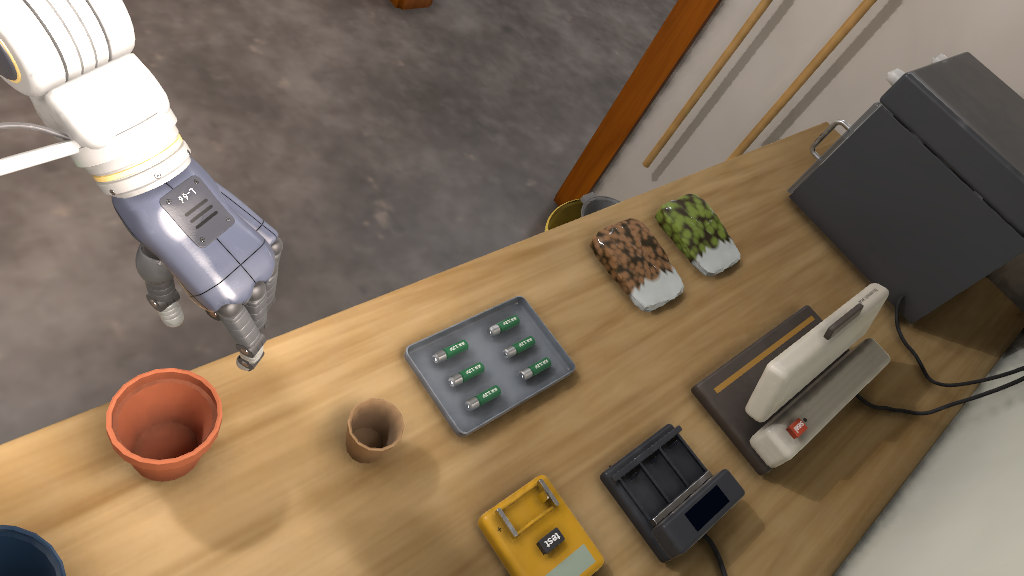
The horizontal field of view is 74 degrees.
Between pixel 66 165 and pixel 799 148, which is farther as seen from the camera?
pixel 66 165

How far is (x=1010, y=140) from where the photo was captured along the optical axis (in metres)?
1.140

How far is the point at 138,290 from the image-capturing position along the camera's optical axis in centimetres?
171.0

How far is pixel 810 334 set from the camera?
930 mm

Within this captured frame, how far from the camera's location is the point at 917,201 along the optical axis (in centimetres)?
119.4

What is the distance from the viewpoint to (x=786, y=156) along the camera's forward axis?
4.832 feet

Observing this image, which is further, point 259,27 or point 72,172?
point 259,27

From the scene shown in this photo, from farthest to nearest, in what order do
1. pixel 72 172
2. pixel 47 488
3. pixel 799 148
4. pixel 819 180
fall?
pixel 72 172, pixel 799 148, pixel 819 180, pixel 47 488

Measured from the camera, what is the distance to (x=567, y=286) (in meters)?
1.009

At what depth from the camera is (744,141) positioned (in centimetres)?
180.9

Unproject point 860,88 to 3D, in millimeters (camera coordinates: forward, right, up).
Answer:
(1622, 831, 476)

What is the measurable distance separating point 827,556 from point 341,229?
1.576m

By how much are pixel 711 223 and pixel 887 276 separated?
0.379 metres

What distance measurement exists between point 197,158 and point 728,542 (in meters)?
1.804

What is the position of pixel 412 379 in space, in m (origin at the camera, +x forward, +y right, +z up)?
(0.824, -0.120, -0.111)

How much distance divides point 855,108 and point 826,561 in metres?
1.166

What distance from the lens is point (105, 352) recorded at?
1594mm

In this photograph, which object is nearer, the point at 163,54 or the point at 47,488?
the point at 47,488

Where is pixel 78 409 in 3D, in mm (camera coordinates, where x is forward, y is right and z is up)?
(1503, -958, -268)

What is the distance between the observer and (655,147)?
202.4cm

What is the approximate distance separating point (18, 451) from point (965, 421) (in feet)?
4.274

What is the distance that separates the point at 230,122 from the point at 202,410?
5.593ft

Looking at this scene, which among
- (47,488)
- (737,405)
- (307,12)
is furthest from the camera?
(307,12)
